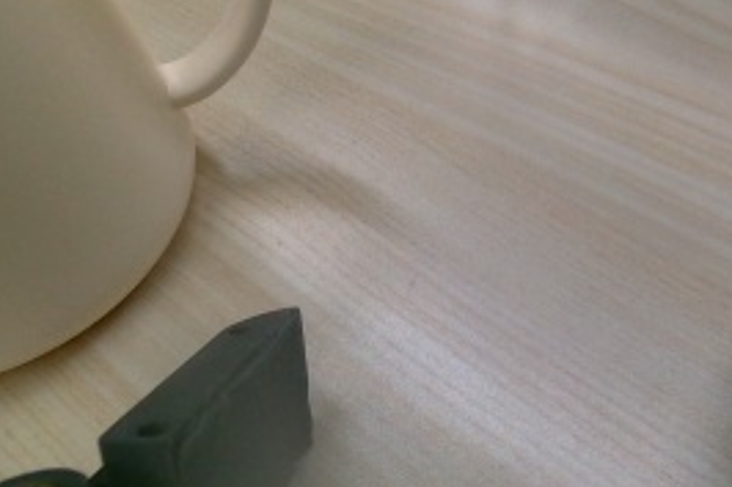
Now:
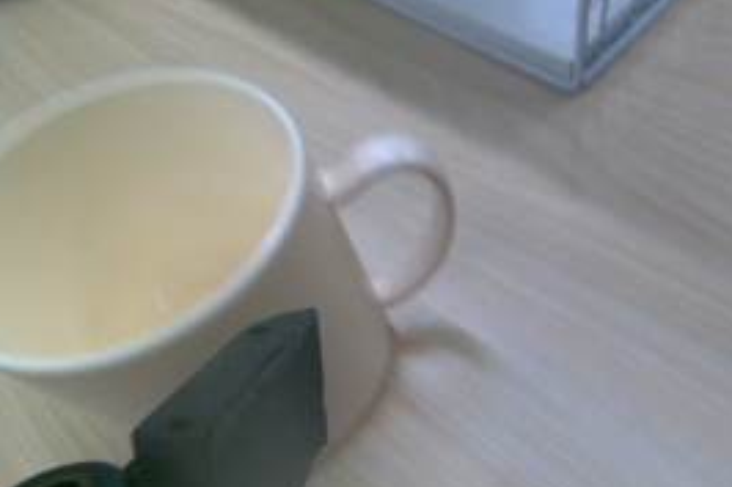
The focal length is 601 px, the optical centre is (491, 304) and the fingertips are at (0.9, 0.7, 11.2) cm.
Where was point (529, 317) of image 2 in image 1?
[434, 146]
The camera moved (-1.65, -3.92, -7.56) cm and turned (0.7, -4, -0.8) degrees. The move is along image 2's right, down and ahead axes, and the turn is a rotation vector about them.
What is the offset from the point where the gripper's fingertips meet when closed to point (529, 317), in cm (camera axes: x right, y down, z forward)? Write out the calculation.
In image 1: (434, 146)
Lens distortion: small
Corrected for the turn = (434, 146) rotated by (-0.7, 4, 0.8) degrees = (478, 154)
Parallax in y = 154 - 317 = -163 px
Pixels from centre = 154 - 304 = -150 px
Depth = (focal length · move down - pixels from centre · move ahead) / parallax = (601 · (-3.92) - (-150) · (-7.56)) / (-163) = (-2355.92 - 1134) / (-163) = -3489.92 / (-163) = 21.4 cm
Right of the camera = (x - centre x) · depth / focal length = (529 - 491) · 21.4 / 601 = 1.4 cm
Down from the camera = (y - centre y) · depth / focal length = (317 - 304) · 21.4 / 601 = 0.5 cm
From the fingertips = (right, down, depth) - fingertips = (1.4, 0.5, 21.4) - (0.9, 0.7, 11.2) = (0.5, -0.2, 10.2) cm
Between the fingers? no
